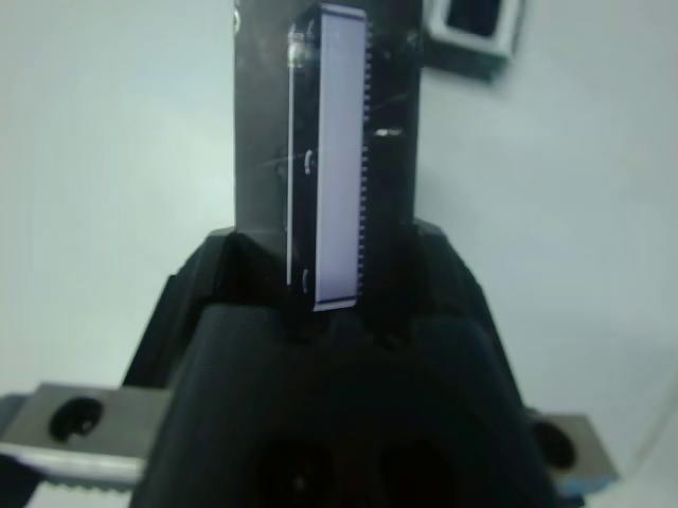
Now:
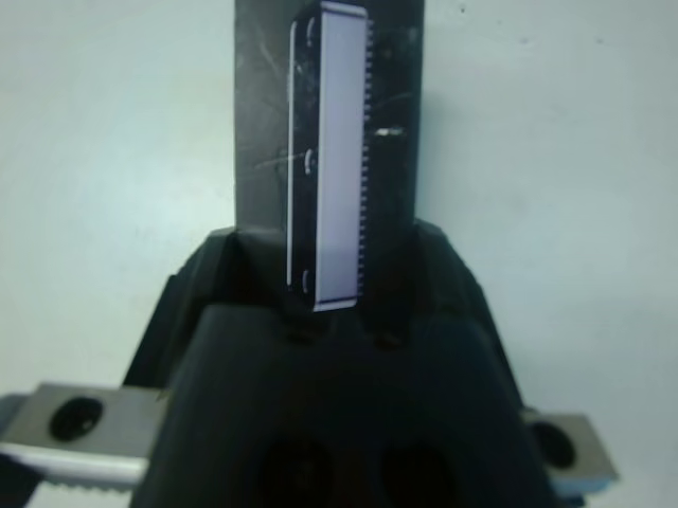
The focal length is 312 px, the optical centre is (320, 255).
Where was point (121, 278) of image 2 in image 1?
hidden
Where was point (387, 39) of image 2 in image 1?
moved
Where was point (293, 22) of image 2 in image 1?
moved
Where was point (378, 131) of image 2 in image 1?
moved
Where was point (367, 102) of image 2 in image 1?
moved
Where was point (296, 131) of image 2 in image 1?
moved
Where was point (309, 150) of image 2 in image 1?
moved
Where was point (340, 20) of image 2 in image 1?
moved
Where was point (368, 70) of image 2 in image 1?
moved
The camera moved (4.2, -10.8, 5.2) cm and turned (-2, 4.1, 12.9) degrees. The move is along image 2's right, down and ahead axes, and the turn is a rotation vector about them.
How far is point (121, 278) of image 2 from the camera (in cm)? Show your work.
In image 1: hidden, so can't triangulate
Depth by eye ≈ 14.7 cm
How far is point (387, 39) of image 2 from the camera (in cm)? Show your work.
In image 1: it moved, so can't triangulate
Depth by eye ≈ 8.4 cm
